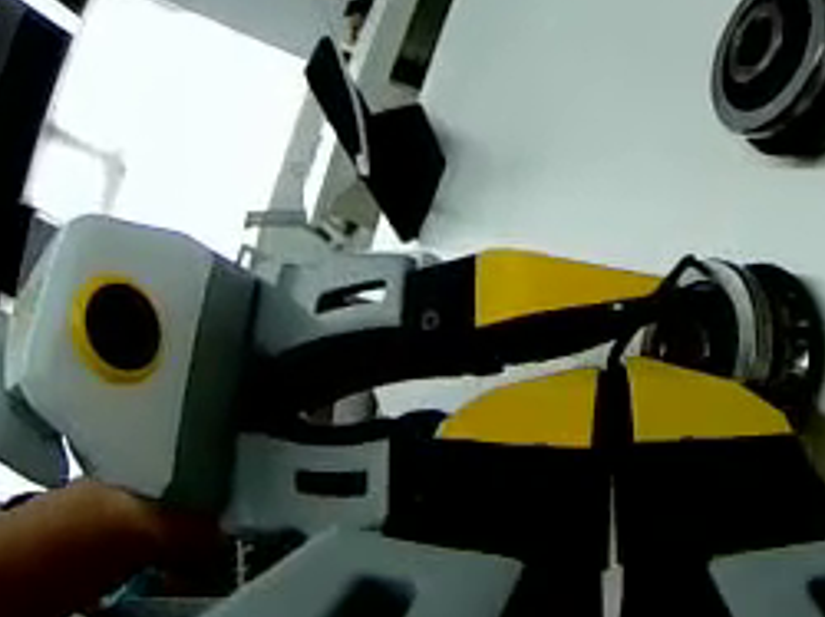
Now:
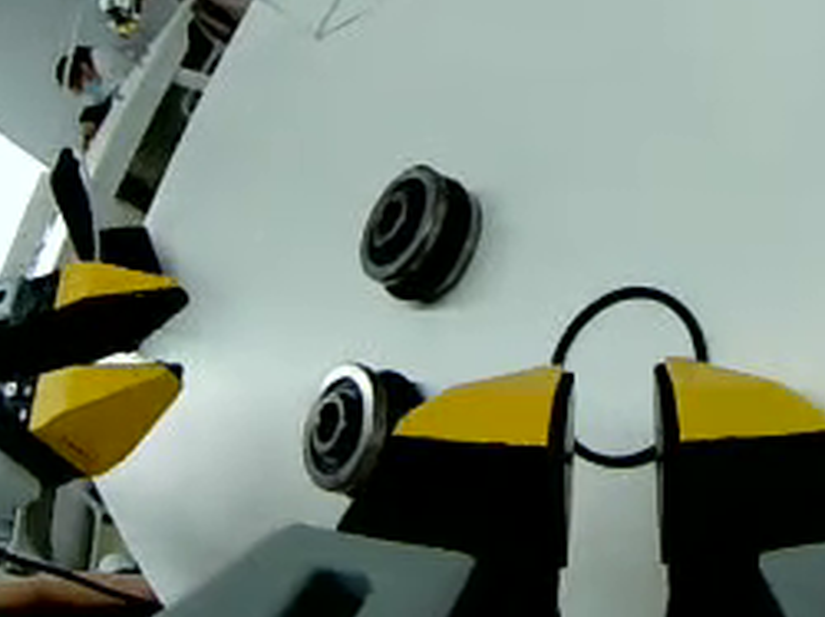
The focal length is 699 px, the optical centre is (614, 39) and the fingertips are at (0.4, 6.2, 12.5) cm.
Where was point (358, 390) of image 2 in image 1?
[723, 292]
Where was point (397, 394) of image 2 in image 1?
[779, 292]
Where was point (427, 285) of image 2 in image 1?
[817, 132]
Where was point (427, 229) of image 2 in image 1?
[818, 53]
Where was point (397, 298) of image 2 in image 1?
[770, 155]
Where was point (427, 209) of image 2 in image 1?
[815, 25]
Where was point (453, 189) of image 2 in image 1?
out of view
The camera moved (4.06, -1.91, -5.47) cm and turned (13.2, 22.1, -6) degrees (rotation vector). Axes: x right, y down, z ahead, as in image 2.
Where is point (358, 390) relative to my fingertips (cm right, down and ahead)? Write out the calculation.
Match in image 1: (723, 292)
Lens distortion: too large to triangulate
Depth by eye ≈ 17.3 cm
Right of the camera ≈ -7.4 cm
Down from the camera ≈ 10.1 cm
Offset = (right, down, depth) - fingertips = (-7.4, 10.1, 17.3) - (0.4, 6.2, 12.5) = (-7.8, 3.9, 4.8) cm
Between the fingers? no
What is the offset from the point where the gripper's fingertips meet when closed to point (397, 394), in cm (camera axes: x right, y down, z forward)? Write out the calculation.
Match in image 1: (779, 292)
Lens distortion: too large to triangulate
Depth by eye ≈ 17.5 cm
Right of the camera ≈ -6.2 cm
Down from the camera ≈ 10.2 cm
Offset = (right, down, depth) - fingertips = (-6.2, 10.2, 17.5) - (0.4, 6.2, 12.5) = (-6.6, 4.0, 5.0) cm
Between the fingers? no
